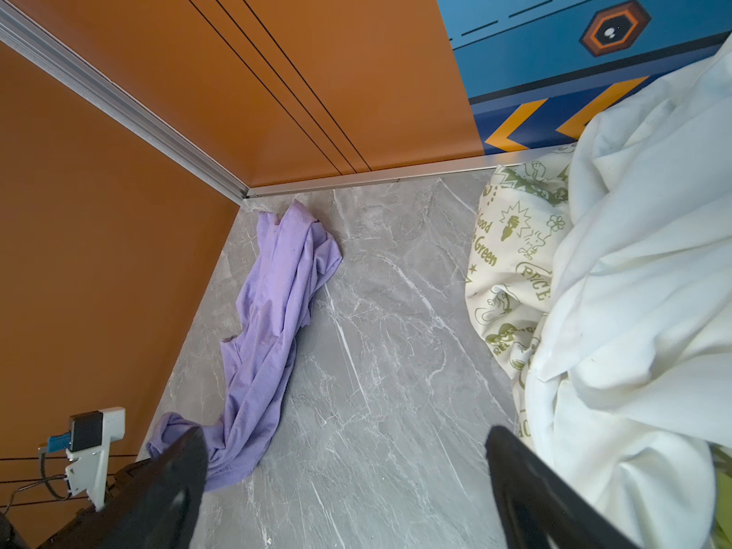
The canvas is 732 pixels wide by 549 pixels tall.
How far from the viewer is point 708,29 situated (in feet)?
0.883

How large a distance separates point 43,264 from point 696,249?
2.738 feet

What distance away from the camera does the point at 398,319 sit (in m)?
0.415

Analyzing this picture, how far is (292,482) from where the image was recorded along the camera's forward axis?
40.9 cm

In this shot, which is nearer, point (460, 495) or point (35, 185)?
point (460, 495)

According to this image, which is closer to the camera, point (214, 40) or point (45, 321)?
point (214, 40)

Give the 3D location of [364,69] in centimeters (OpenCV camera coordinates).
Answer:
(-0.3, -24.4, 38.6)

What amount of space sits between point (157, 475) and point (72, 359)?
715 mm

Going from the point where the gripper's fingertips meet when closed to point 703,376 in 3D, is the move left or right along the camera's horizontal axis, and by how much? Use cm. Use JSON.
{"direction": "right", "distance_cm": 18.1}

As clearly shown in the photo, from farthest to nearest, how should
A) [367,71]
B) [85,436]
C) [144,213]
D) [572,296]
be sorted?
[144,213] > [367,71] > [85,436] > [572,296]

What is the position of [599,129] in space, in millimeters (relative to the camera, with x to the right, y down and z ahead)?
(210, -123, 289)

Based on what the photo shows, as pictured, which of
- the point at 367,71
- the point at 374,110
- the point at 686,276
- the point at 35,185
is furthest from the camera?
the point at 35,185

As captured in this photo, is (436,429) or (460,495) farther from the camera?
(436,429)

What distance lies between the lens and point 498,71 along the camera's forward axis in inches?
13.55

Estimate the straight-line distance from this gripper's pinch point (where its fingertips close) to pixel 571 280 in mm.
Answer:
213

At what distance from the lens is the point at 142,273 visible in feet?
2.105

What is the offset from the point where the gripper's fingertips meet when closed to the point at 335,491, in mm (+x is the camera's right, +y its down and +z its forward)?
(-31, 196, 280)

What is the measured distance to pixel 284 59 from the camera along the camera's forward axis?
402mm

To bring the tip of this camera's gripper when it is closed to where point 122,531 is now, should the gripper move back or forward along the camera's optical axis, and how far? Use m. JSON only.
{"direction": "back", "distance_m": 0.036}

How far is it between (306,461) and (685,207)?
439 mm

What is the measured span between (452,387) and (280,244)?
323 millimetres

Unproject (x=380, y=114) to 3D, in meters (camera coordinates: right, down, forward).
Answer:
(0.020, -0.219, 0.447)

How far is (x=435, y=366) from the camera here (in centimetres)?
36.7

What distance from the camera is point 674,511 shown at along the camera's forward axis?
0.181 meters

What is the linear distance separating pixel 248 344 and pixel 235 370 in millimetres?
47

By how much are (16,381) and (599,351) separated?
2.687 ft

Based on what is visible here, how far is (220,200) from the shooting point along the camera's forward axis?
30.39 inches
